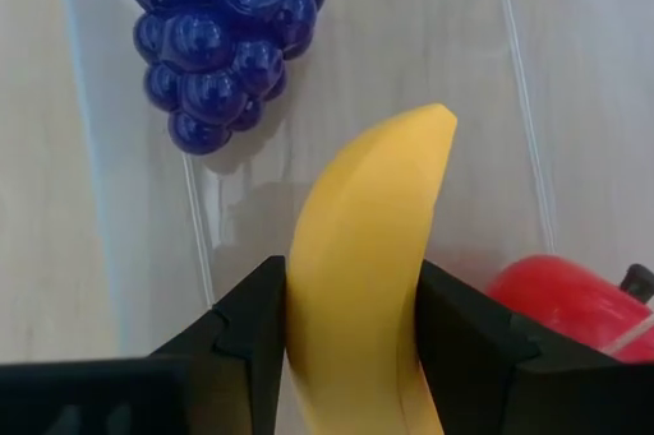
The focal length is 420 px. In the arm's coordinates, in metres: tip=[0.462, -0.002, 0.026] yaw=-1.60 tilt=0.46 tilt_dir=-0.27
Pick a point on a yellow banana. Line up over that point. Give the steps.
Yellow banana: pixel (363, 222)
Where the gripper would land: (355, 281)
Gap right in the picture: about -0.004 m
Gap up in the picture: about 0.014 m
Picture right, in the arm's axes = (cos(yaw), sin(yaw)) = (cos(-1.60), sin(-1.60)) = (-0.029, -1.000)
Picture up, in the arm's axes = (-sin(yaw), cos(yaw)) = (1.000, -0.029)
Move = gap right * picture right + gap up * picture up = -0.004 * (-0.029, -1.000) + 0.014 * (1.000, -0.029) = (0.014, 0.004) m
Target = tip + move = (0.462, -0.002) + (0.014, 0.004) = (0.476, 0.002) m
Distance to move = sqrt(0.014^2 + 0.004^2) = 0.015 m
Lined up already (within 0.02 m)? 0.015 < 0.02, so yes
